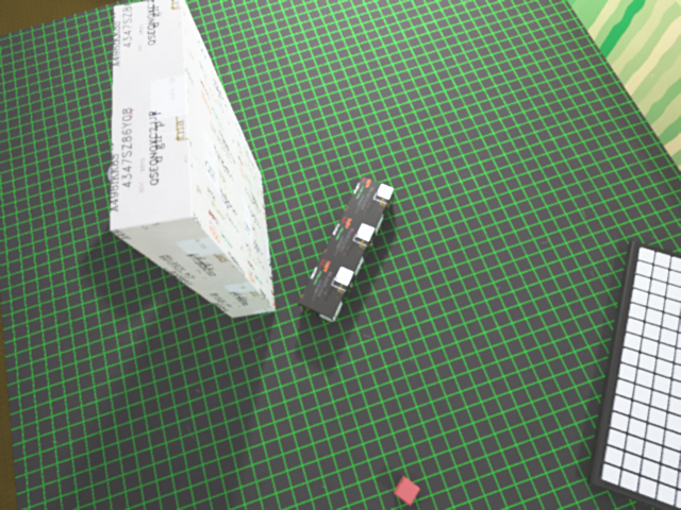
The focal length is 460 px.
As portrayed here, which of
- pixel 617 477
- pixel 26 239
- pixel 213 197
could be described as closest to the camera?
pixel 213 197

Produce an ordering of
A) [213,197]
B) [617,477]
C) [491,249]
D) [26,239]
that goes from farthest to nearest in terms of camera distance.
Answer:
[26,239], [491,249], [617,477], [213,197]

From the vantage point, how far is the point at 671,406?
1.696 feet

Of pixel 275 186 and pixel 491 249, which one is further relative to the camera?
pixel 275 186

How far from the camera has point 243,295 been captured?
50.4cm

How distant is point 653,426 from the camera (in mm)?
511

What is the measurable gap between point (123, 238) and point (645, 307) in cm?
57.5

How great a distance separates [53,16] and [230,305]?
1.758 meters

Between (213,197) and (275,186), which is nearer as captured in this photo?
(213,197)

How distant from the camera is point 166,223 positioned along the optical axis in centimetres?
31.1

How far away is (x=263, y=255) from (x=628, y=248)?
468 mm

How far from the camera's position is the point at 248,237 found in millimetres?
490

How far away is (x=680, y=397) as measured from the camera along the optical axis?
1.712 ft

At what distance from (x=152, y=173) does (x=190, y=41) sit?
133 millimetres

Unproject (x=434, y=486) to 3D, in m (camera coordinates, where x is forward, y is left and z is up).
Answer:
(0.518, -0.106, -0.262)

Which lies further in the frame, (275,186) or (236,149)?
(275,186)

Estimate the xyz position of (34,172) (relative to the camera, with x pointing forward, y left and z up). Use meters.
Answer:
(0.679, 0.453, 0.122)

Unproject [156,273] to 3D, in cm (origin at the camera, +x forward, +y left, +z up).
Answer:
(61.8, 24.7, -2.5)

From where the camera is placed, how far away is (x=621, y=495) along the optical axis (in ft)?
1.624

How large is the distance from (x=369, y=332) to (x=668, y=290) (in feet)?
1.207

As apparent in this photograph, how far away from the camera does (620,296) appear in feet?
1.867

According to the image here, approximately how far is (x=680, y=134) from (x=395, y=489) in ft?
1.917

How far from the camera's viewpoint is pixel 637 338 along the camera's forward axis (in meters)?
0.543
